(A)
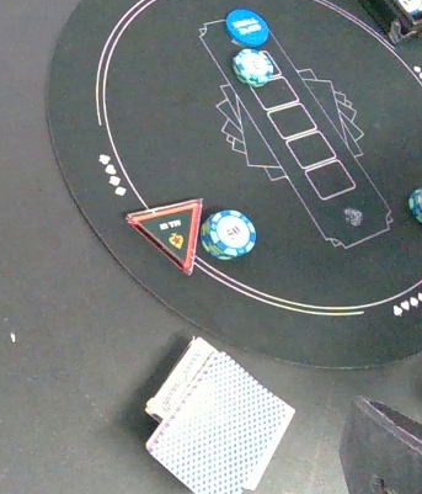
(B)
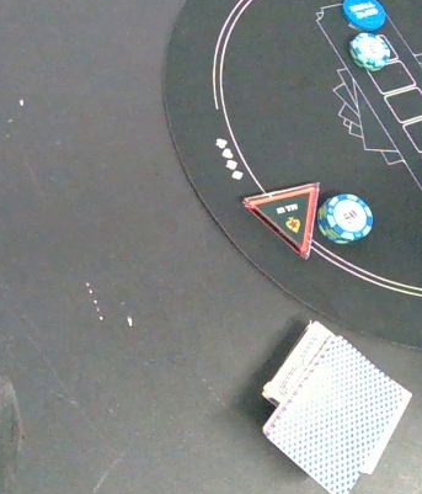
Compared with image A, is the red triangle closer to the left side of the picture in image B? no
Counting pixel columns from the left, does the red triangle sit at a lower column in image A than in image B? yes
